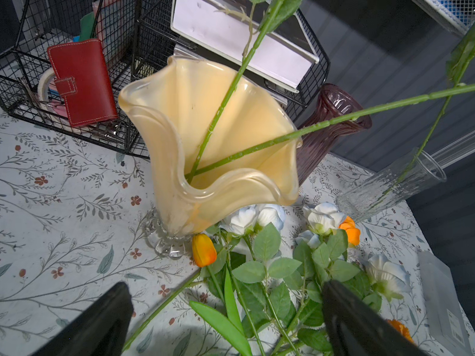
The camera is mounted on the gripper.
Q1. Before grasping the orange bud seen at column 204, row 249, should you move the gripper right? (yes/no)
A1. No.

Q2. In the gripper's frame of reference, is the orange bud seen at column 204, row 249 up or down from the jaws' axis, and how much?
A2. Down by 129mm.

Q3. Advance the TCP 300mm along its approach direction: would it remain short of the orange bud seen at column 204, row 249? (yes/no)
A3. No.

